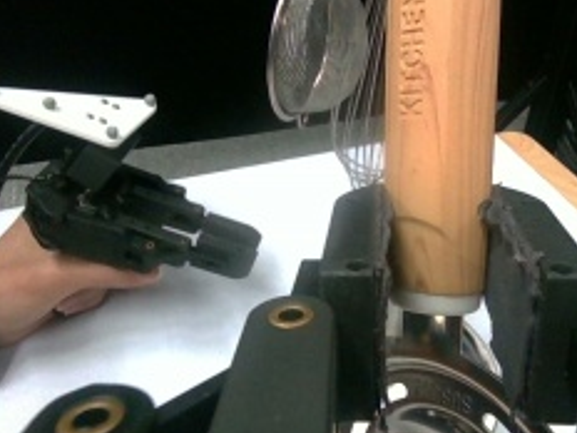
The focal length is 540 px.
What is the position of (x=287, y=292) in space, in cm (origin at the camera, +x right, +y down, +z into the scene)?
(0.1, 5.8, 42.6)

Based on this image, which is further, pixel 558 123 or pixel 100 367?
pixel 558 123

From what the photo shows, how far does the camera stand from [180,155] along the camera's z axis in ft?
4.895

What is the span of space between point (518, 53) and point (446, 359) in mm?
1587

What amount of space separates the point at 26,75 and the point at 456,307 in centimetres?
129.2

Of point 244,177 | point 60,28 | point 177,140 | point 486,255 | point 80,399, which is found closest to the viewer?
point 80,399

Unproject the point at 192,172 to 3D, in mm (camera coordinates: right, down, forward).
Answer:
(-236, -112, 1440)

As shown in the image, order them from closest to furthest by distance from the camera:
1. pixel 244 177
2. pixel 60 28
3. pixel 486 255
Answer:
pixel 486 255 < pixel 244 177 < pixel 60 28

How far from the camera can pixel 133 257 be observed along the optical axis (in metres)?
0.348

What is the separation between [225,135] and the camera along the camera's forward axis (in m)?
1.446

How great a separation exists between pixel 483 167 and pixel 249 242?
28.2 centimetres

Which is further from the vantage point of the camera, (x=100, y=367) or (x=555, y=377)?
(x=100, y=367)

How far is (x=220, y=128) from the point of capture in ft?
4.685

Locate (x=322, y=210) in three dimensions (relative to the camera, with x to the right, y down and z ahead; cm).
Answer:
(3.2, -0.6, 49.8)

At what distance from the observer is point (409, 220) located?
0.100 metres

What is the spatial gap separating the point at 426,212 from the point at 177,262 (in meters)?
0.277

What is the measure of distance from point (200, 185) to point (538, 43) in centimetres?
129.5

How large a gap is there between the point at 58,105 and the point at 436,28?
277 millimetres

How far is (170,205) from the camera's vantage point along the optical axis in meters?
0.378

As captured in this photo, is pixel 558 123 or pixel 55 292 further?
pixel 558 123

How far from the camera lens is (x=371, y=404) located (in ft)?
0.259

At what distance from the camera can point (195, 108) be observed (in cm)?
137.3

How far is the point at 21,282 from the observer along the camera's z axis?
362 mm
